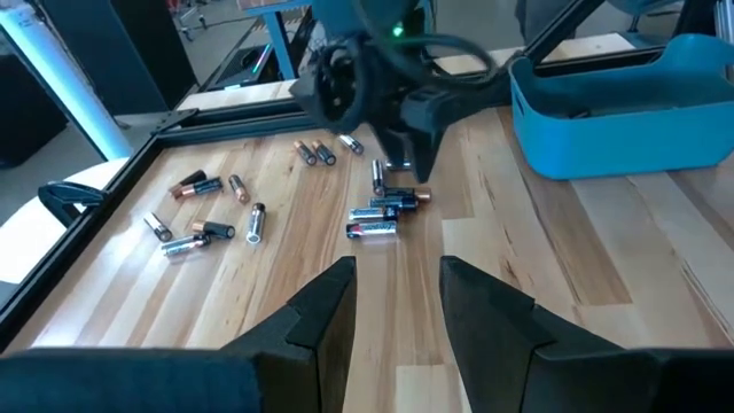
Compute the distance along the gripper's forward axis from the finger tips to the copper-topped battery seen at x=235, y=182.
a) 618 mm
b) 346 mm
b
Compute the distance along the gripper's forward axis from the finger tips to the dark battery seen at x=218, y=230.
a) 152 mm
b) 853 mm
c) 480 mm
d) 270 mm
d
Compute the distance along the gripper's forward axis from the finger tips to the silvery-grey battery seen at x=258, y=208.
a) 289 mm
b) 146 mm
a
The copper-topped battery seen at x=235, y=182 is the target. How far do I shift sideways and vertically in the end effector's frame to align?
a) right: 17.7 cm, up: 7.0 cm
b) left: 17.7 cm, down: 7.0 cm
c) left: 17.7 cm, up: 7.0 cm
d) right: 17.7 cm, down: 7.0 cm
b
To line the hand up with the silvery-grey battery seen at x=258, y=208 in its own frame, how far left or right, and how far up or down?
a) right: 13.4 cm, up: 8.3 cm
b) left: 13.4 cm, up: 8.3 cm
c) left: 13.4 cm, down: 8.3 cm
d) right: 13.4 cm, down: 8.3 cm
c
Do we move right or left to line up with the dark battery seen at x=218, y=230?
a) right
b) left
b
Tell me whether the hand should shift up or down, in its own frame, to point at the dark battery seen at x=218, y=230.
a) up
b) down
b
